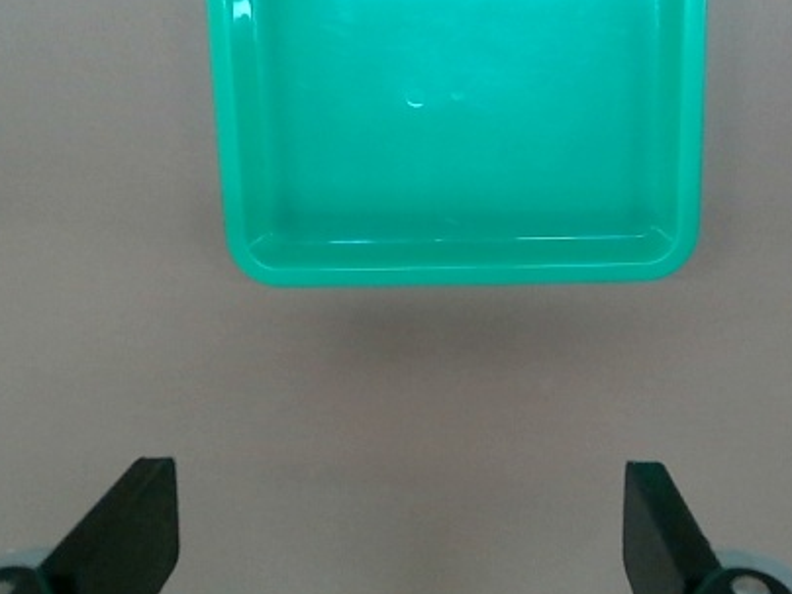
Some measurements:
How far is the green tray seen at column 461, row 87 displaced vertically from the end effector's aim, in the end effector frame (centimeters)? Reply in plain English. In the eye-in-hand camera, the up/down gap between the gripper's aim and the green tray is 10.2 cm up.
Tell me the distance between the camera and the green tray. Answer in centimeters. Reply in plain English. From the lens, the green tray is about 54.1 cm away.
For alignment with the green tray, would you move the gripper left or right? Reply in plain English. To bring the tool in line with the green tray, nudge it right.
